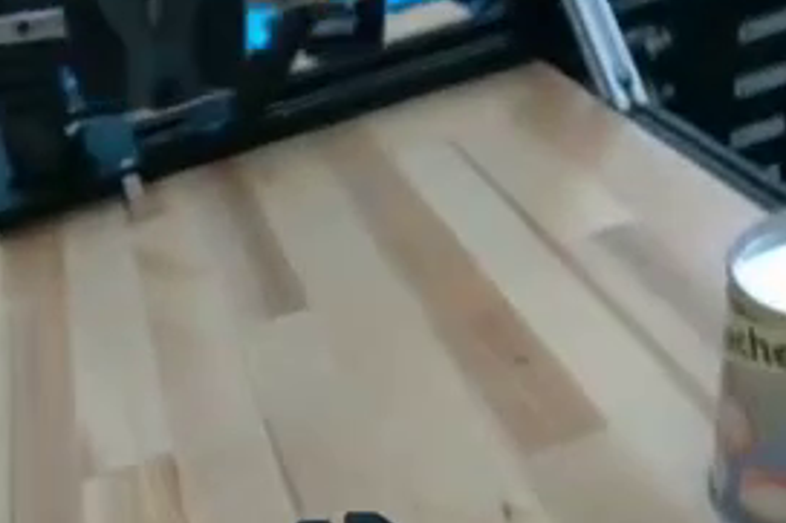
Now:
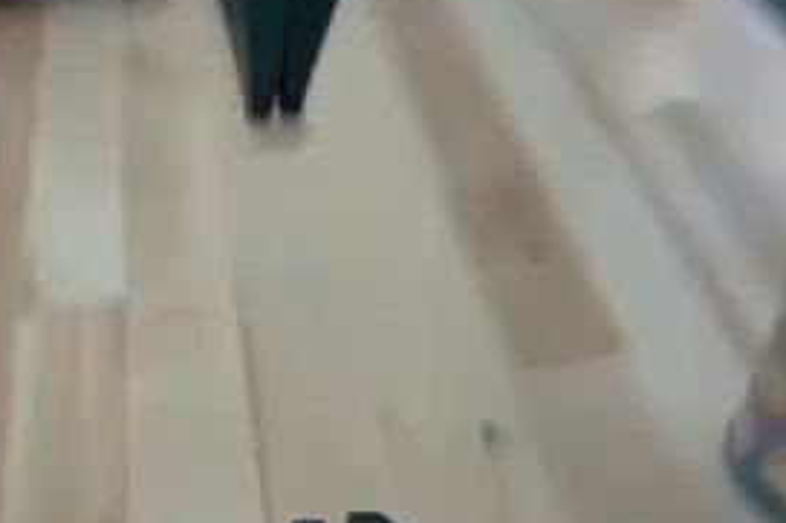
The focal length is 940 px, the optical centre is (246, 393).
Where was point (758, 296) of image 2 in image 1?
[707, 363]
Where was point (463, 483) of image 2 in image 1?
out of view
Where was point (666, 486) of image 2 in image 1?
out of view
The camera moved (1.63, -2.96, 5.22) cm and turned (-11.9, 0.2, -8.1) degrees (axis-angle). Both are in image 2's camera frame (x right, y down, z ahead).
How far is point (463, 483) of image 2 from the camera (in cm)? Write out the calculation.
In image 1: out of view, so can't triangulate
Estimated depth ≈ 30.2 cm
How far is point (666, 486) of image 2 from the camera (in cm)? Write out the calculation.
In image 1: out of view, so can't triangulate
Estimated depth ≈ 29.1 cm
